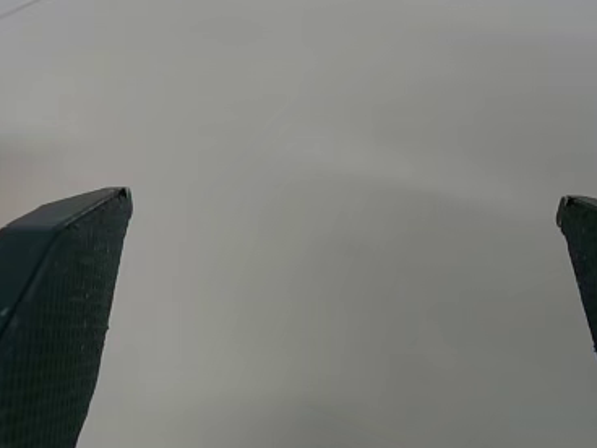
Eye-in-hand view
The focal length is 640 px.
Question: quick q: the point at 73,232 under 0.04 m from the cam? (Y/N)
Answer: N

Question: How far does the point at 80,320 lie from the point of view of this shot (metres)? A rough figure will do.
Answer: 0.08 m

